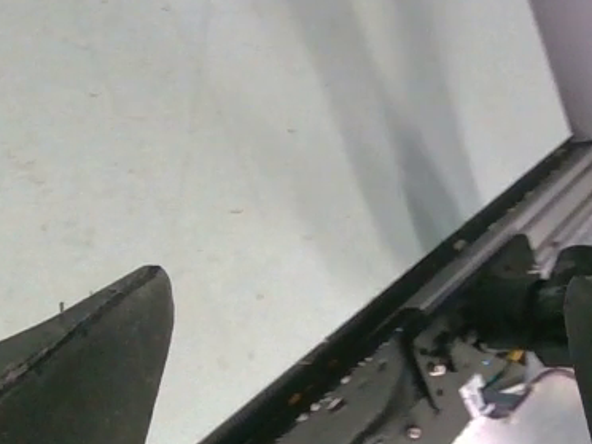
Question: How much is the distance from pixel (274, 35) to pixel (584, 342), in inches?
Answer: 16.0

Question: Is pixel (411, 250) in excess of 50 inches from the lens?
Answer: no

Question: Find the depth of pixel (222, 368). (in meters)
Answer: 0.449

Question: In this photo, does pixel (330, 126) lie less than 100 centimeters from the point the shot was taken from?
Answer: yes

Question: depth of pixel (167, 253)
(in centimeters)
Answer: 43.0

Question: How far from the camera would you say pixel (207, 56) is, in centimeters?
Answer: 45.9

